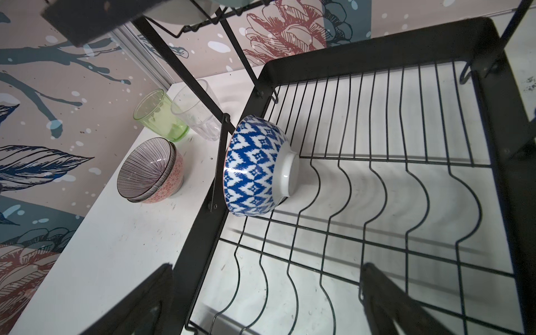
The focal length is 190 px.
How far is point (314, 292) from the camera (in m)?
0.197
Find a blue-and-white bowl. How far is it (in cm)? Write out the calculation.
Location: (261, 161)
Edge pixels: (254, 215), (267, 121)
Size in the image = √((267 − 254)² + (215 − 121)²) = 95 px
True size ≈ 9.7 cm
Depth = focal length × true size ÷ size in the image = 190 × 9.7 ÷ 95 = 19.4 cm
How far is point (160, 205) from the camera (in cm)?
37.2
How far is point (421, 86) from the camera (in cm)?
26.1
